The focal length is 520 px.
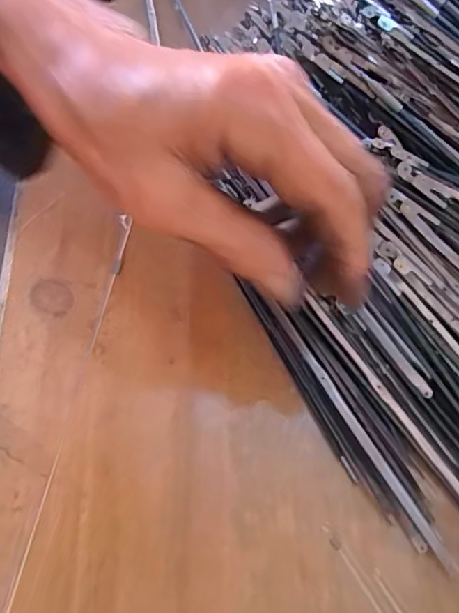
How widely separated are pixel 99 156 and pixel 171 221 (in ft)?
0.105

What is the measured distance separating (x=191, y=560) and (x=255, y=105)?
0.179m

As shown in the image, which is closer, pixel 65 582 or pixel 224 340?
pixel 65 582

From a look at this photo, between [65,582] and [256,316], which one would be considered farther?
[256,316]

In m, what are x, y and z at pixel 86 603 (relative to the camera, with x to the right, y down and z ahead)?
(-0.053, 0.109, 0.220)

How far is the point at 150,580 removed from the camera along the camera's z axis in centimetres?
22.4

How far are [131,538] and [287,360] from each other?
9.5 cm

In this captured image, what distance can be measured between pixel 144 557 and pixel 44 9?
0.213m

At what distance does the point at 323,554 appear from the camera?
0.746 ft

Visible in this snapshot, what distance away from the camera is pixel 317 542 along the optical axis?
0.229 m

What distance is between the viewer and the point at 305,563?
226mm

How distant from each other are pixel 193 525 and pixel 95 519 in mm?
39

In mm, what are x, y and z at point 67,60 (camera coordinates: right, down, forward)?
(-56, -86, 175)

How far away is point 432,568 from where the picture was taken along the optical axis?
0.747 ft

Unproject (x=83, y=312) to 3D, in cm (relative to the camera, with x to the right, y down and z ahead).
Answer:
(-6.9, 0.1, 25.8)

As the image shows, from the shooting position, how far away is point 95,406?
244 millimetres

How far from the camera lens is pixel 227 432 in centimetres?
24.4

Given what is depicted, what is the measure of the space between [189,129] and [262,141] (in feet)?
0.075

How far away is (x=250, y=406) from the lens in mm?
246

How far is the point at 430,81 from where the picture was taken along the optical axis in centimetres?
23.4
